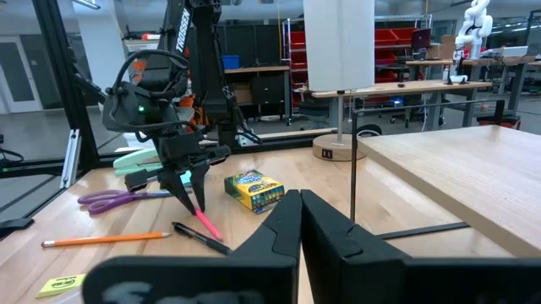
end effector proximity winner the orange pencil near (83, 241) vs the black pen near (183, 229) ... black pen
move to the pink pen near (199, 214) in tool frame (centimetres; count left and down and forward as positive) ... 12.9, 19.6, 28.8
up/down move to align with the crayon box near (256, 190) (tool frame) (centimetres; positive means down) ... 17.1
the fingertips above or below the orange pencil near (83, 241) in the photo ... above
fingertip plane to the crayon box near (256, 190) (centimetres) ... 32.6
